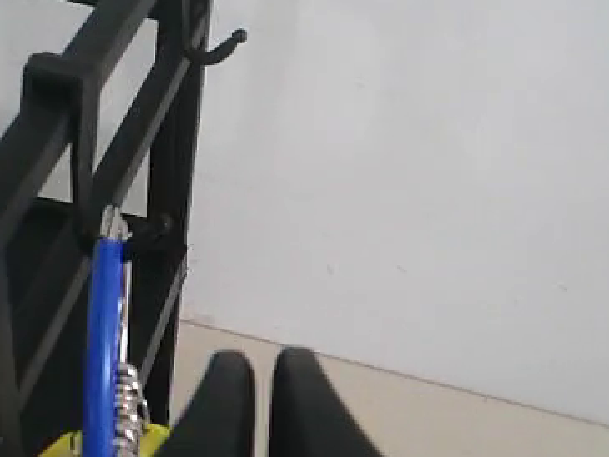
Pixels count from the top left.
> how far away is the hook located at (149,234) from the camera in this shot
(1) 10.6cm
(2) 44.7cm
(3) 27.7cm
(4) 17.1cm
(2)
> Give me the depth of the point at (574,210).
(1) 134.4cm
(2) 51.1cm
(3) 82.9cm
(2)
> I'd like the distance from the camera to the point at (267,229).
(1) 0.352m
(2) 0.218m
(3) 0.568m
(3)
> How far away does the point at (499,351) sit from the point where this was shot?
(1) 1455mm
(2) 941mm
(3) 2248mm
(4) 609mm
(4)
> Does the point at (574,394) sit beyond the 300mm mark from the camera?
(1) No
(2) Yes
(2)
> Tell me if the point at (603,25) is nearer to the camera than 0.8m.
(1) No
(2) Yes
(2)
